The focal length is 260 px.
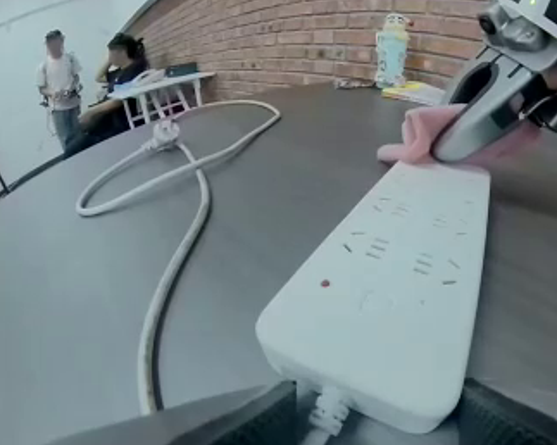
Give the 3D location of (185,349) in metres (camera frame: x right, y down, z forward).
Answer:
(-0.053, 0.064, 0.135)

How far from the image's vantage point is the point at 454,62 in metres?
0.604

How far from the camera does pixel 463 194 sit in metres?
0.159

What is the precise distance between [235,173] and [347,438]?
0.881 feet

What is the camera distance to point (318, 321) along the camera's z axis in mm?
99

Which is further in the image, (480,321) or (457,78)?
(457,78)

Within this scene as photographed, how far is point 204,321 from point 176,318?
0.019 m

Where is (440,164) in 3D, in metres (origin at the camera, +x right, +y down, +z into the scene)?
(0.139, -0.057, 0.200)

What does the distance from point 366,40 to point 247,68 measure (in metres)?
0.848

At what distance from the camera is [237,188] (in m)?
0.270

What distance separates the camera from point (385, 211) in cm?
15.2

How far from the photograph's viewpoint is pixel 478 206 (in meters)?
0.145

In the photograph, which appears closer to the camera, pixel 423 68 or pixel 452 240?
pixel 452 240

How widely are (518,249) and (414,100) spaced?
1.876ft

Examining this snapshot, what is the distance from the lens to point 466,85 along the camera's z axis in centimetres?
18.1

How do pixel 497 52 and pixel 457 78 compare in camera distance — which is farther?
pixel 457 78

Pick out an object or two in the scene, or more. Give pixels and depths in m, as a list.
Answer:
- power strip [385, 276]: 0.110 m

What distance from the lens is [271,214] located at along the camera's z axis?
0.222 m
